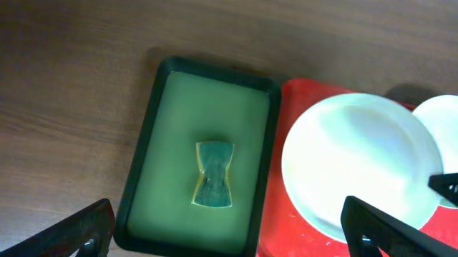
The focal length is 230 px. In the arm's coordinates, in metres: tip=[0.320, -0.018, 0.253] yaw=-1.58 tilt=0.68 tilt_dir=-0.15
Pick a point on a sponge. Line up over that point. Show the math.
Sponge: pixel (213, 175)
Spot straight below the gripper: (208, 189)
Gap right in the image ≈ 0.007 m
Gap up in the image ≈ 0.019 m
Image right, in the arm's axes = (cos(yaw), sin(yaw)) = (cos(-1.58), sin(-1.58)) = (-0.009, -1.000)
Image up, in the arm's axes = (-sin(yaw), cos(yaw)) = (1.000, -0.009)
Move = gap right × image right + gap up × image up = 0.007 × (-0.009, -1.000) + 0.019 × (1.000, -0.009) = (0.019, -0.007) m
Goal = tip + move = (0.320, -0.018) + (0.019, -0.007) = (0.339, -0.025) m
Length of the move = √(0.019² + (-0.007)²) = 0.02025 m
Already lined up (within 0.02 m)? 0.02025 ≥ 0.02, so no
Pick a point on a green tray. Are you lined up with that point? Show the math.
Green tray: pixel (139, 172)
Spot straight below the gripper: (208, 189)
Gap right in the image ≈ -0.098 m
Gap up in the image ≈ 0.021 m
Image right, in the arm's axes = (cos(yaw), sin(yaw)) = (cos(-1.58), sin(-1.58)) = (-0.009, -1.000)
Image up, in the arm's axes = (-sin(yaw), cos(yaw)) = (1.000, -0.009)
Move = gap right × image right + gap up × image up = -0.098 × (-0.009, -1.000) + 0.021 × (1.000, -0.009) = (0.022, 0.098) m
Goal = tip + move = (0.320, -0.018) + (0.022, 0.098) = (0.342, 0.080) m
Length of the move = √(0.022² + 0.098²) = 0.100 m
Lined up (within 0.02 m)? 0.100 ≥ 0.02, so no
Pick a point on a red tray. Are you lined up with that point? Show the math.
Red tray: pixel (275, 214)
Spot straight below the gripper: (208, 189)
Gap right in the image ≈ 0.104 m
Gap up in the image ≈ -0.038 m
Image right, in the arm's axes = (cos(yaw), sin(yaw)) = (cos(-1.58), sin(-1.58)) = (-0.009, -1.000)
Image up, in the arm's axes = (-sin(yaw), cos(yaw)) = (1.000, -0.009)
Move = gap right × image right + gap up × image up = 0.104 × (-0.009, -1.000) + (-0.038) × (1.000, -0.009) = (-0.039, -0.104) m
Goal = tip + move = (0.320, -0.018) + (-0.039, -0.104) = (0.281, -0.122) m
Length of the move = √((-0.039)² + (-0.104)²) = 0.111 m
Lined up (within 0.02 m)? 0.111 ≥ 0.02, so no
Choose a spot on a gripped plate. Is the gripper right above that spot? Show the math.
Gripped plate: pixel (358, 165)
Spot straight below the gripper: (208, 189)
Gap right in the image ≈ 0.183 m
Gap up in the image ≈ 0.032 m
Image right, in the arm's axes = (cos(yaw), sin(yaw)) = (cos(-1.58), sin(-1.58)) = (-0.009, -1.000)
Image up, in the arm's axes = (-sin(yaw), cos(yaw)) = (1.000, -0.009)
Move = gap right × image right + gap up × image up = 0.183 × (-0.009, -1.000) + 0.032 × (1.000, -0.009) = (0.030, -0.183) m
Goal = tip + move = (0.320, -0.018) + (0.030, -0.183) = (0.350, -0.201) m
Length of the move = √(0.030² + (-0.183)²) = 0.185 m
Lined up (within 0.02 m)? 0.185 ≥ 0.02, so no
